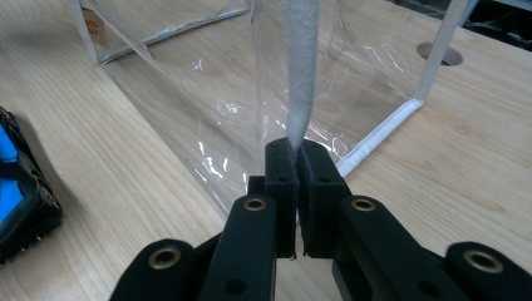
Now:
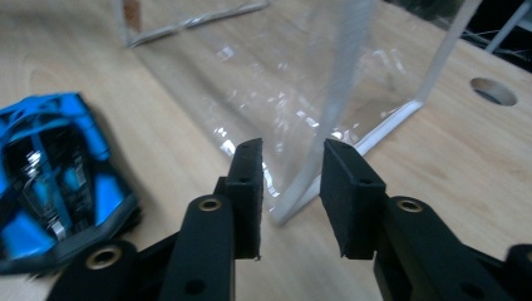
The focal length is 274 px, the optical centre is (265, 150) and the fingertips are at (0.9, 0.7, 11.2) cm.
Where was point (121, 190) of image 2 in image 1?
[21, 192]
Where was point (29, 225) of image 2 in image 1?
out of view
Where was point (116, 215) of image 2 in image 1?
[9, 215]
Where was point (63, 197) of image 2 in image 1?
out of view
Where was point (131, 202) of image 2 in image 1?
[30, 201]
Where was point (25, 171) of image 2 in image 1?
out of view
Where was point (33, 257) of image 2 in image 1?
out of view
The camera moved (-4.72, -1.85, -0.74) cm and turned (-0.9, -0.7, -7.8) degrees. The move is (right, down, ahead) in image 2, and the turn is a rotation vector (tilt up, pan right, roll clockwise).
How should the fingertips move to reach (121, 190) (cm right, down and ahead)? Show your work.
Match in image 1: (21, 192)
Lens distortion: small
Corrected for the turn = (21, 192) rotated by (0.9, 0.7, 7.8) degrees = (24, 154)
Shift in x = 24 − 121 = -97 px
Pixels from centre = 24 − 265 = -241 px
Depth = (focal length × move right − pixels from centre × move ahead) ÷ shift = (274 × (-4.72) − (-241) × (-0.74)) ÷ (-97) = (-1293.28 − 178.34) ÷ (-97) = -1471.62 ÷ (-97) = 15.2 cm
Right of the camera = (x − centre x) × depth ÷ focal length = (121 − 265) × 15.2 ÷ 274 = -8.0 cm
Down from the camera = (y − centre y) × depth ÷ focal length = (190 − 150) × 15.2 ÷ 274 = 2.2 cm
Offset = (right, down, depth) − fingertips = (-8.0, 2.2, 15.2) − (0.9, 0.7, 11.2) = (-8.9, 1.5, 4.0) cm
Would closing now pinch that exact spot? no
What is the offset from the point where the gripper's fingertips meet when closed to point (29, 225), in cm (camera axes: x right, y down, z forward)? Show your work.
Match in image 1: out of view, so can't triangulate
Depth by eye ≈ 13.8 cm
Right of the camera = (x − centre x) × depth ÷ focal length = (29 − 265) × 13.8 ÷ 274 = -11.9 cm
Down from the camera = (y − centre y) × depth ÷ focal length = (225 − 150) × 13.8 ÷ 274 = 3.8 cm
Offset = (right, down, depth) − fingertips = (-11.9, 3.8, 13.8) − (0.9, 0.7, 11.2) = (-12.8, 3.1, 2.6) cm
Would closing now pinch that exact spot? no
